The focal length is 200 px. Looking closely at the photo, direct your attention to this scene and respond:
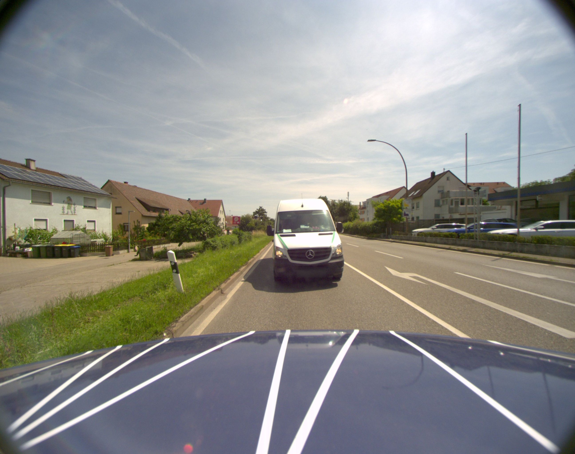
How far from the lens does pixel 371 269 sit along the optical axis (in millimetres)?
7538

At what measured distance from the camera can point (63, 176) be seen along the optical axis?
25.0 metres

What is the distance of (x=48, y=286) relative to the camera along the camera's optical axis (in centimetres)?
831

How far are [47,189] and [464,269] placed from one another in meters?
33.8

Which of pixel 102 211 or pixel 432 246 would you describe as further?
pixel 102 211

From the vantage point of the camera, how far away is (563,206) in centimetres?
1653

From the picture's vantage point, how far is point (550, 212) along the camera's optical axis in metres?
20.3

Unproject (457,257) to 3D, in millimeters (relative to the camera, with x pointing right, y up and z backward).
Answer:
(8296, -1381, -9942)

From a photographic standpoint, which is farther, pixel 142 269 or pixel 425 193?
pixel 425 193

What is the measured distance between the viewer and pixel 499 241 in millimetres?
10563

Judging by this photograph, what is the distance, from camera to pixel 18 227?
18.3 meters

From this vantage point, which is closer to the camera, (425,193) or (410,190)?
(425,193)

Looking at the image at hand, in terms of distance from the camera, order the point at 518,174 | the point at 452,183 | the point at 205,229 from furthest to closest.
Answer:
the point at 452,183 > the point at 205,229 > the point at 518,174

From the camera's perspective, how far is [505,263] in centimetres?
821

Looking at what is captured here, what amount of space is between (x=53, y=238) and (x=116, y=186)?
57.1 feet

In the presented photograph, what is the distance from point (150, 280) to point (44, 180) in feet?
81.6

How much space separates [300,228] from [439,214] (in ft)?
139

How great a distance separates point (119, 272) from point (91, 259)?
9.60 meters

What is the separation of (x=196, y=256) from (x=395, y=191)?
6417 cm

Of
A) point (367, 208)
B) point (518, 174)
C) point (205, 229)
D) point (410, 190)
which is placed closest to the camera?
point (518, 174)

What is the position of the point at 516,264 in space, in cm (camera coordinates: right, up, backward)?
(897, -137, -794)

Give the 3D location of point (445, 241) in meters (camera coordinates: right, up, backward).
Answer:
(10.74, -0.83, -13.79)

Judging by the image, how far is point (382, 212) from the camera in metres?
22.7
